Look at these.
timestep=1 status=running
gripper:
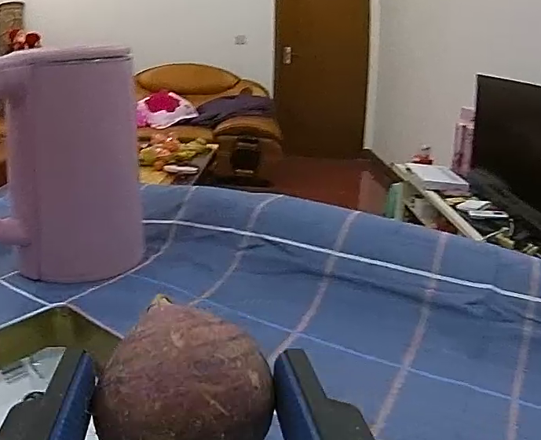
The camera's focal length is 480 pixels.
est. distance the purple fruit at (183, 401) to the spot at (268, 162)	3.318 m
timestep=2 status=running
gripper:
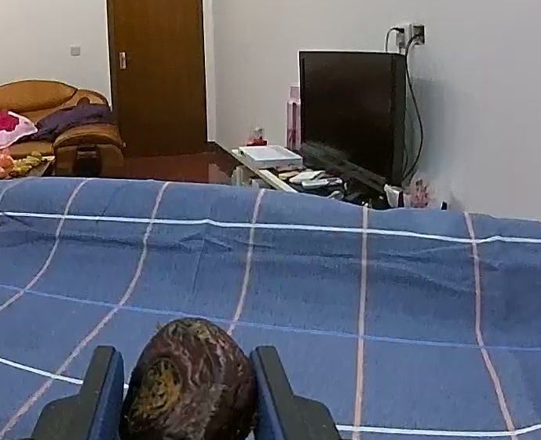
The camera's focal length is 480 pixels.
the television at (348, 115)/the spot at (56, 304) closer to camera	the spot at (56, 304)
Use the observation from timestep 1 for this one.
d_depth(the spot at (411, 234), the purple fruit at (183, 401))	0.322 m
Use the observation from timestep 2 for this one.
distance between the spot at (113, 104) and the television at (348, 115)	2.968 m
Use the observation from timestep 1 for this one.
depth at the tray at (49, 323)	0.290 m
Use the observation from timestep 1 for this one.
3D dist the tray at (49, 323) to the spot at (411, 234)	0.305 m
